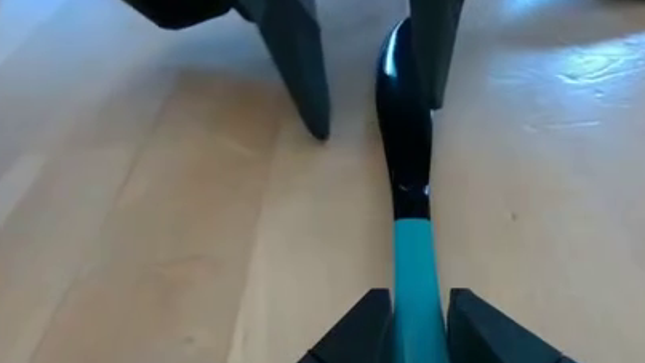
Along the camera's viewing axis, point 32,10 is 12.3 inches out.
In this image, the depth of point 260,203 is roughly 6.0 inches.
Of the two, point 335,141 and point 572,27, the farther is point 572,27.
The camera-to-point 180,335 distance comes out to 4.8 inches.
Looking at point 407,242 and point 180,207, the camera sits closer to point 407,242.
